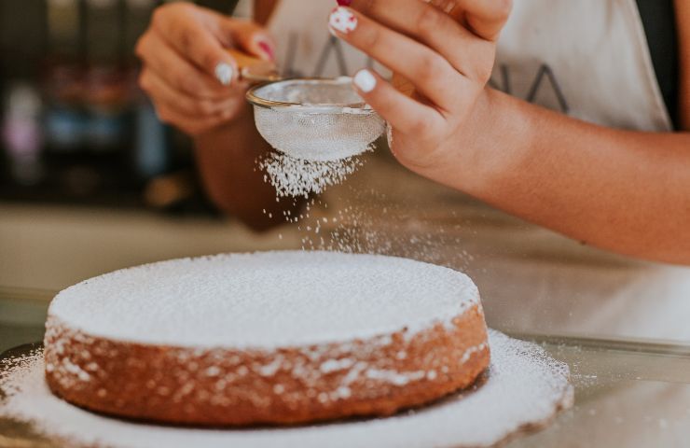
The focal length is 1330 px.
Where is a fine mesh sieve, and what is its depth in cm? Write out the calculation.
Location: (314, 118)
Edges: (247, 99), (383, 131)
Span in the image = √((383 - 247)² + (131 - 99)²) = 140 px
Real span ≈ 7.8 cm
Depth = focal length × real span / span in the image = 1330 × 7.8 / 140 = 74.1 cm
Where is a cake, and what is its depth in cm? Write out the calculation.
Location: (265, 337)
Edges: (45, 348), (485, 329)
Span in the image = √((485 - 45)² + (348 - 329)²) = 440 px
Real span ≈ 20.5 cm
Depth = focal length × real span / span in the image = 1330 × 20.5 / 440 = 62.0 cm
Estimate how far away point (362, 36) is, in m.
0.621
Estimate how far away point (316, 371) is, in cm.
59.7
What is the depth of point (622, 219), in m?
0.791
